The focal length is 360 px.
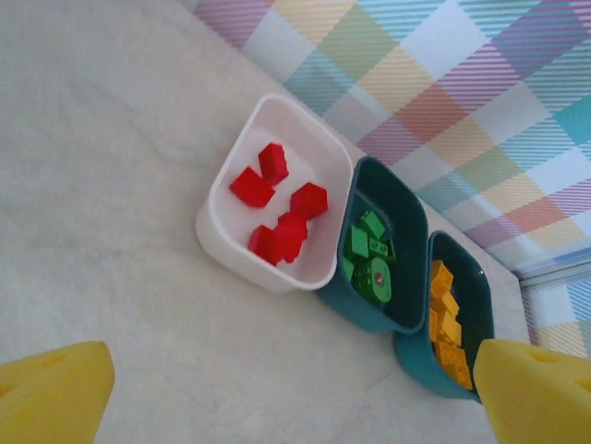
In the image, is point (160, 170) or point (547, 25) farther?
point (547, 25)

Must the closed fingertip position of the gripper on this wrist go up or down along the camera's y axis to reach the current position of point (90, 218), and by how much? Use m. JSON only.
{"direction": "up", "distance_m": 0.039}

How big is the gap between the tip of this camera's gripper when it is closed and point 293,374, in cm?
32.8

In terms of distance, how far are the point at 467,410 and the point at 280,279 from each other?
412 mm

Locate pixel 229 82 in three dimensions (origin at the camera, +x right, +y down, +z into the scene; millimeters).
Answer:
(-88, -202, 521)

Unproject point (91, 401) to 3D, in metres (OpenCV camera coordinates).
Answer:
(-0.047, 0.042, 0.085)

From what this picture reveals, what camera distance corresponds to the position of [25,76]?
0.349 meters

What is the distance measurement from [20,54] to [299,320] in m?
0.403

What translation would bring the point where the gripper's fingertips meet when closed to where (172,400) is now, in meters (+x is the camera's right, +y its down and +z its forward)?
(-0.103, 0.118, 0.220)

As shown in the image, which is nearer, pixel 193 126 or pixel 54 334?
pixel 54 334

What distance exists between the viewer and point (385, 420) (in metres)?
0.446

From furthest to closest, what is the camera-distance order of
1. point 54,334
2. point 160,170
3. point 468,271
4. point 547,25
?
1. point 468,271
2. point 547,25
3. point 160,170
4. point 54,334

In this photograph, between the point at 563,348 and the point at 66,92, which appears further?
the point at 563,348

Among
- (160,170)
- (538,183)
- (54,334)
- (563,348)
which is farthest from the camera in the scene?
(563,348)

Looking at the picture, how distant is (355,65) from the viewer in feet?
1.871

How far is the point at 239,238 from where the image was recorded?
1.379 ft

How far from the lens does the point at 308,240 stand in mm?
479

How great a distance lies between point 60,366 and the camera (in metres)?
0.075

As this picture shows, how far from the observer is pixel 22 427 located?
0.210 feet

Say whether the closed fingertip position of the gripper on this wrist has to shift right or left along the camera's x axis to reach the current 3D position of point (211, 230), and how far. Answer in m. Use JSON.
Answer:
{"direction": "left", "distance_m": 0.076}

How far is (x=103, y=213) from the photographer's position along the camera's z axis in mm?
342

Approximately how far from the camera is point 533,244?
82.2 centimetres

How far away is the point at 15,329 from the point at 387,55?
0.563 metres

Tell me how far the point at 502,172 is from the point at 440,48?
285 mm

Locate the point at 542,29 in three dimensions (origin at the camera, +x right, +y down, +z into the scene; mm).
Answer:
(341, -262, 485)

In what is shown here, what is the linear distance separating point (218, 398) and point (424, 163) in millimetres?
558

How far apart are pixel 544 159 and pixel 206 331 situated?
64.7 cm
